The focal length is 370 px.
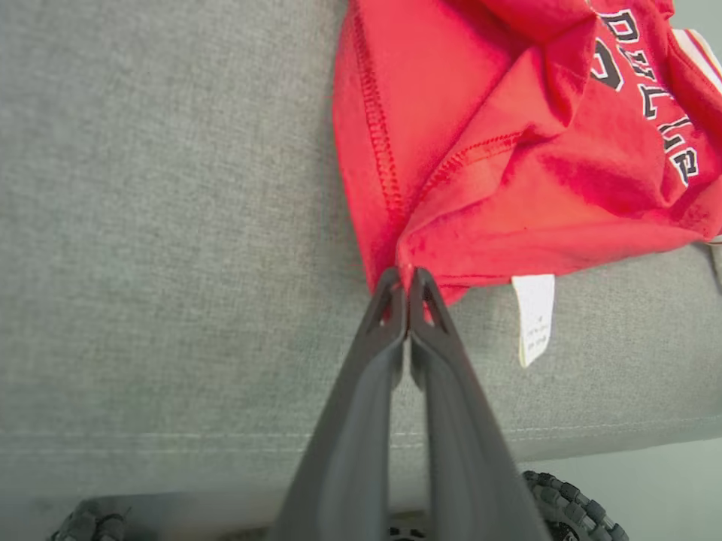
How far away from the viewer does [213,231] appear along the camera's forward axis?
12.1 centimetres

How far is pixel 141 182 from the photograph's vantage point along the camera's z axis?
11.3 centimetres

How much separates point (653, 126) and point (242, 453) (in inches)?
11.39

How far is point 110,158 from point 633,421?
1.017 ft

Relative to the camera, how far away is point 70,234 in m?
0.106

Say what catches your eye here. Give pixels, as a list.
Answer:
- white care label (534, 316)

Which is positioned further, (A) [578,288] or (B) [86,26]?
(A) [578,288]

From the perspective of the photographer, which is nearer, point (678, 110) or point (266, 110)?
point (266, 110)

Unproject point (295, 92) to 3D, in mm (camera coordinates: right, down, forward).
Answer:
(-24, -66, 134)

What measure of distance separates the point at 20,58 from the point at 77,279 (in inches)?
2.51

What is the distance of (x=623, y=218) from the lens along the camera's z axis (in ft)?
0.666

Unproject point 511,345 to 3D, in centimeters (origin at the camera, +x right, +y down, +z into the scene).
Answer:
(7.2, 3.6, 17.1)

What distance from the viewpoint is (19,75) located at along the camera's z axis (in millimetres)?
102

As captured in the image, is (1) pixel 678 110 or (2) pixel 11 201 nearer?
(2) pixel 11 201

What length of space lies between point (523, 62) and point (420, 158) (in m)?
0.078

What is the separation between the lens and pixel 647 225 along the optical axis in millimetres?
199

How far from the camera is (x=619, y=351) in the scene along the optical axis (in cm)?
20.7

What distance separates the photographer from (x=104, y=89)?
110 millimetres
